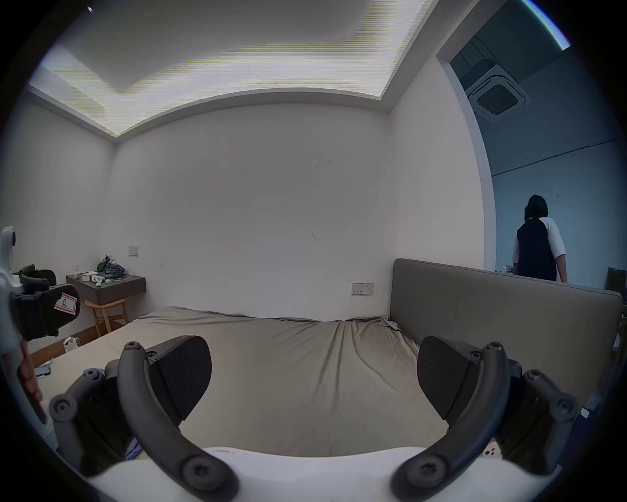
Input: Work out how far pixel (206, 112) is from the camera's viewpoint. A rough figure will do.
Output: 126 cm
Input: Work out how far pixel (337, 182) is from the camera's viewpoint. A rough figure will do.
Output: 137 cm
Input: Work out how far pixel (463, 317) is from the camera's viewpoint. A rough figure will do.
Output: 60 cm
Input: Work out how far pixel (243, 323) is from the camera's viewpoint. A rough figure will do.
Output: 124 cm
